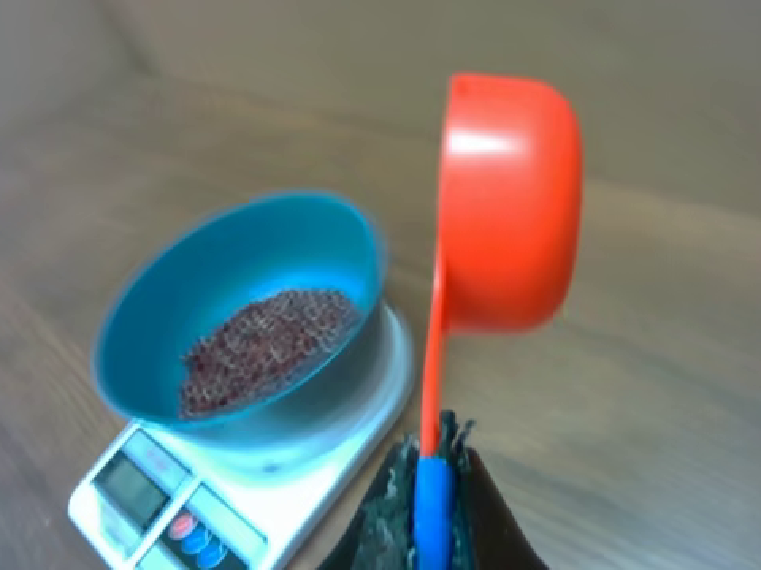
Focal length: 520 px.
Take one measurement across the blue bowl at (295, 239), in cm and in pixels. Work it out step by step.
Real size ≈ 16.5 cm
Opposite edges: (119, 411), (362, 215)
Size in the image = √((362 - 119)² + (411 - 215)²) = 312 px
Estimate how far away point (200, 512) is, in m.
0.295
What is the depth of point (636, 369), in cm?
32.1
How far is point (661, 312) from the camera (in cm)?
34.6
